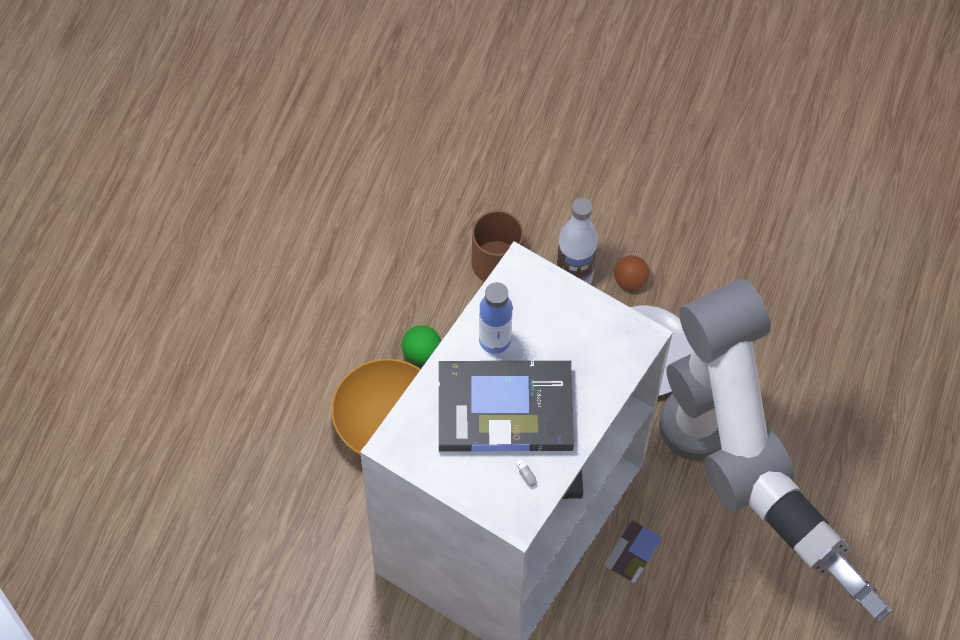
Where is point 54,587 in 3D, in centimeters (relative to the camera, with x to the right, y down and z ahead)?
(-63.8, 40.1, 294.1)

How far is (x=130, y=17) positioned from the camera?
11.151ft

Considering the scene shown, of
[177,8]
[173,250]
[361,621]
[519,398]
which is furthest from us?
[177,8]

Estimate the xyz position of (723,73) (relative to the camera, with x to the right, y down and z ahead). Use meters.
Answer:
(0.417, -0.422, 3.359)

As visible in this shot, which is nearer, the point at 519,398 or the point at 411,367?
the point at 519,398

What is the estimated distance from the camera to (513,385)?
2554 mm

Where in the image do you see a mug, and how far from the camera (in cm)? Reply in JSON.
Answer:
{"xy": [493, 240], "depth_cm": 320.2}

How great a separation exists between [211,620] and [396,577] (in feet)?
0.931

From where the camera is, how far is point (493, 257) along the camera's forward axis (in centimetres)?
309.1

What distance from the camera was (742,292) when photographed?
270.2 cm

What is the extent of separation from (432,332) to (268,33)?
2.195 feet

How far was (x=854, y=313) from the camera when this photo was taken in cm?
315.8

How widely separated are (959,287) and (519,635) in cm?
95.5

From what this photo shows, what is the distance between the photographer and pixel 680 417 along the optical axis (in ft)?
9.846

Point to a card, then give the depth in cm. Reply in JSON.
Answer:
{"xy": [633, 551], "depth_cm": 297.4}

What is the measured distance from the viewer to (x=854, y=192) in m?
3.257

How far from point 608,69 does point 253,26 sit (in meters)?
0.618

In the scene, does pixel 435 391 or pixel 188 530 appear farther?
pixel 188 530

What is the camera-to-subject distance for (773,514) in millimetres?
2716
